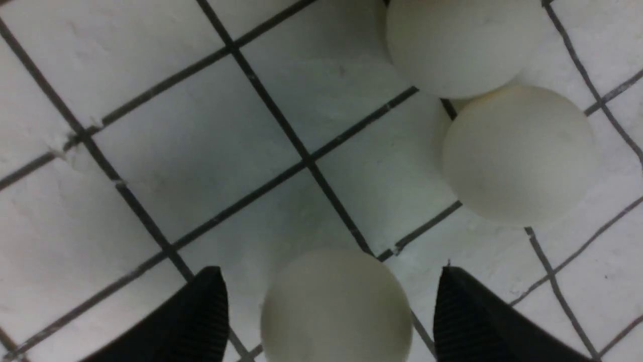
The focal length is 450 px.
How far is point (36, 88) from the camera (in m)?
0.125
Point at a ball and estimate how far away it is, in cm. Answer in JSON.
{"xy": [521, 165], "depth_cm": 12.8}
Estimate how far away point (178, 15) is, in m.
0.130
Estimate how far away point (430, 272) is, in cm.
15.2
